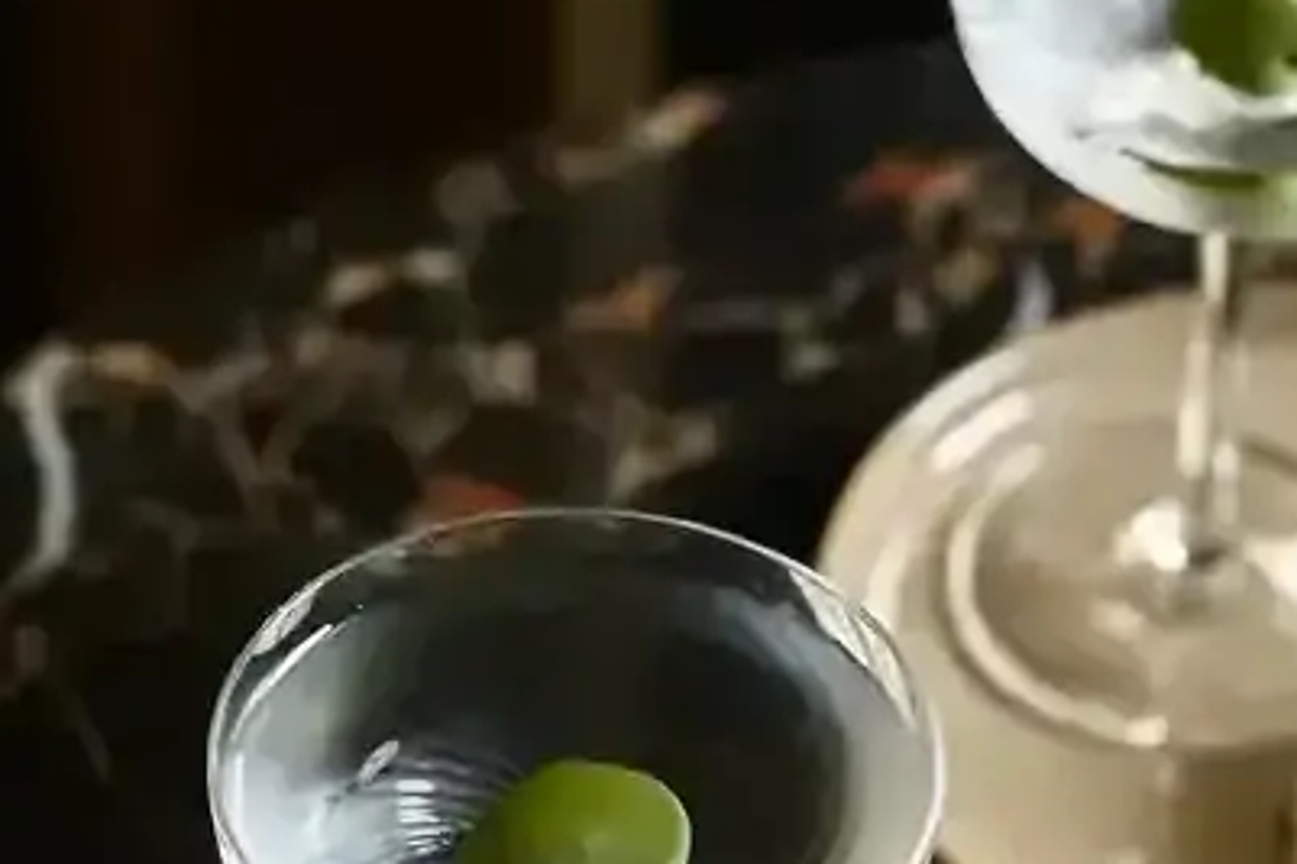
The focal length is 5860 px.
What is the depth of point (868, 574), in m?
0.940
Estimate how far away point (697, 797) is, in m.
0.797
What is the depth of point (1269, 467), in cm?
96.6
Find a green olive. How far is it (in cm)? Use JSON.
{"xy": [577, 859], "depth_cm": 76.2}
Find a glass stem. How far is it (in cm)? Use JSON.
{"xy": [1211, 412], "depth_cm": 93.7}
